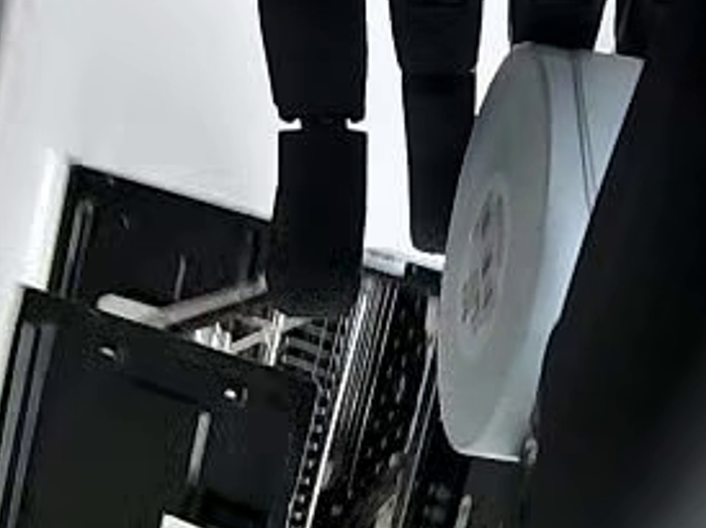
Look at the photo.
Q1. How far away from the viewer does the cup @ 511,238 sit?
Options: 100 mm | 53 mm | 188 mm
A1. 100 mm

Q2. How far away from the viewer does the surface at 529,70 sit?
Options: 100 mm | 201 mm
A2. 100 mm

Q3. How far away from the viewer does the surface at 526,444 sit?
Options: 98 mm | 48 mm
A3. 98 mm

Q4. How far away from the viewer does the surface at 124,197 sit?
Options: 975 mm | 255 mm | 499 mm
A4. 975 mm

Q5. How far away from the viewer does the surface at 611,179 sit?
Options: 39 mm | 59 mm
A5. 59 mm

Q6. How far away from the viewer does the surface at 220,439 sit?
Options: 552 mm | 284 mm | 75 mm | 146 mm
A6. 552 mm

